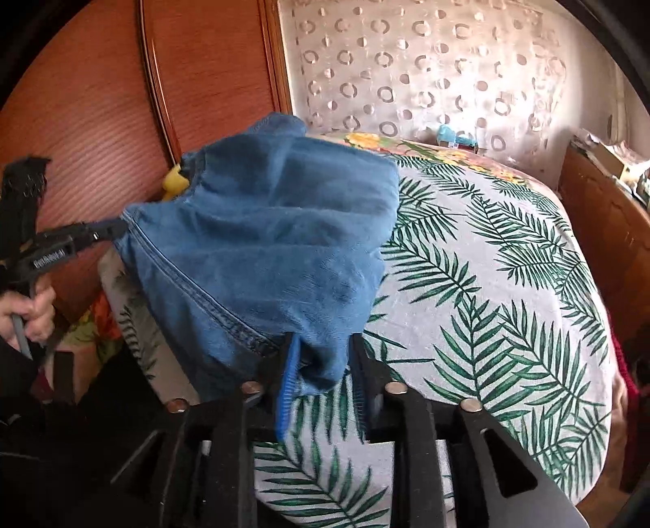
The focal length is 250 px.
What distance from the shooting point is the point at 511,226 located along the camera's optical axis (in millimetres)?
335

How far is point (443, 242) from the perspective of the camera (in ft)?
1.060

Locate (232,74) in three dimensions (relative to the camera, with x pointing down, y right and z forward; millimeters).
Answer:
(-884, -371, 766)

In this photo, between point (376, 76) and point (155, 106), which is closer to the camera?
point (155, 106)

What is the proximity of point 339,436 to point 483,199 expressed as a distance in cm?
46.2

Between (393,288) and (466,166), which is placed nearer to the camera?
(393,288)

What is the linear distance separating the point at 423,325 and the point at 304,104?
7.544ft

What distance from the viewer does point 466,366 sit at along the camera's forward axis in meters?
0.208

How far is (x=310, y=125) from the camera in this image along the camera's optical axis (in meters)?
2.005

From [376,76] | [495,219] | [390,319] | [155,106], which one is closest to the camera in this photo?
[390,319]

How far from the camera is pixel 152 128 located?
0.593 meters

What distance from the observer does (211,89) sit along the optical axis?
0.716m

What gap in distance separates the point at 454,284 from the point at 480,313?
4.9 cm

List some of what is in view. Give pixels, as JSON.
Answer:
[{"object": "wooden wardrobe", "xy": [102, 102]}]

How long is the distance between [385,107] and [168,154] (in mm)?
1670

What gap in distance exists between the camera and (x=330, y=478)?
6.48 inches

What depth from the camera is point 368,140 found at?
4.277 ft

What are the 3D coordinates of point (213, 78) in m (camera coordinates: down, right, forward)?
(-0.806, -0.420, 0.697)
